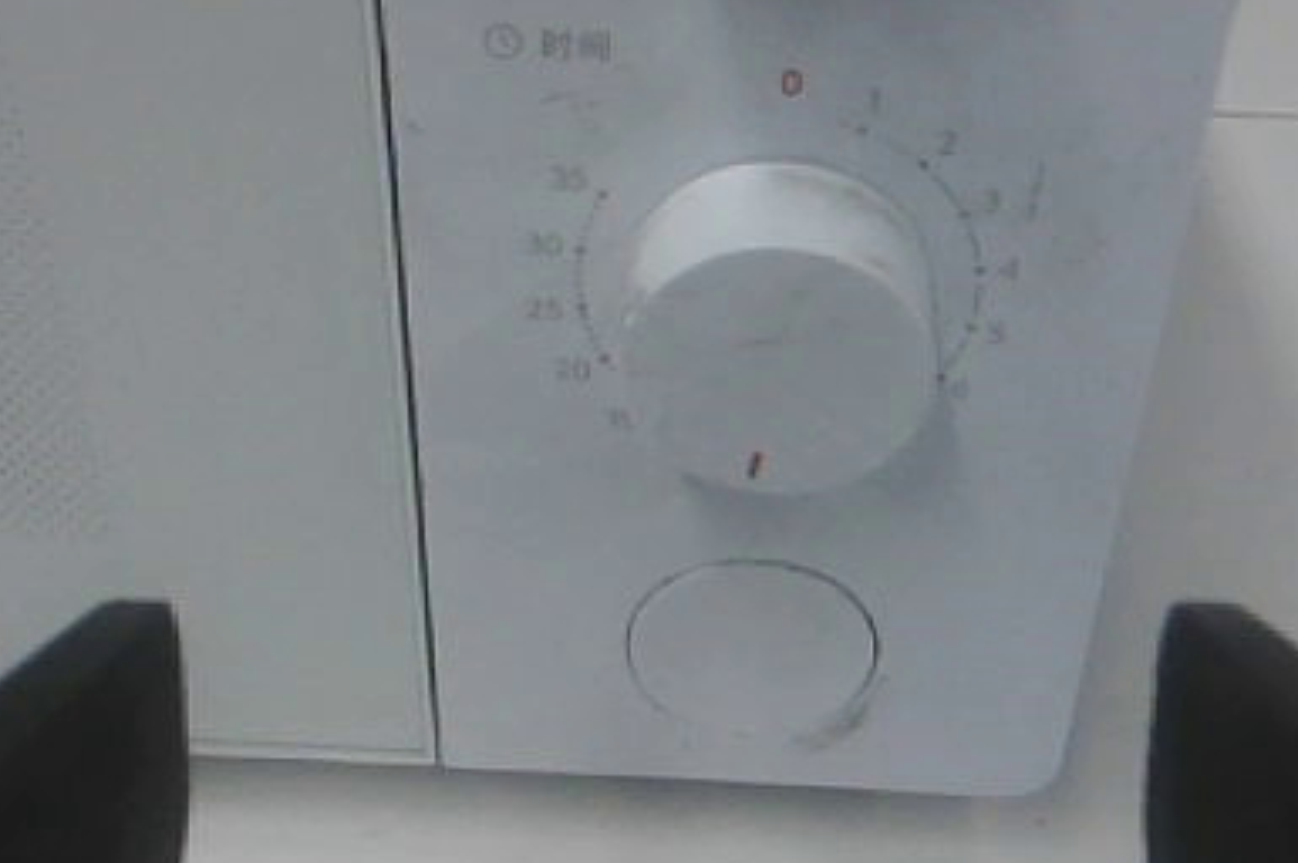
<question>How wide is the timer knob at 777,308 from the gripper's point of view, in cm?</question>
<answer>3.4 centimeters.</answer>
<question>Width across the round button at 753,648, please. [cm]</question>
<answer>3.5 centimeters.</answer>
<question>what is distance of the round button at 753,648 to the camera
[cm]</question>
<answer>23.9 centimeters.</answer>
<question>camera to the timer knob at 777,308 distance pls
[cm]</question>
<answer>18.5 centimeters.</answer>
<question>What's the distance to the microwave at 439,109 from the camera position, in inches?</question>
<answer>7.6 inches.</answer>
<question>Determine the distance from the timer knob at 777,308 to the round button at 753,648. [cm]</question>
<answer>7.3 centimeters.</answer>
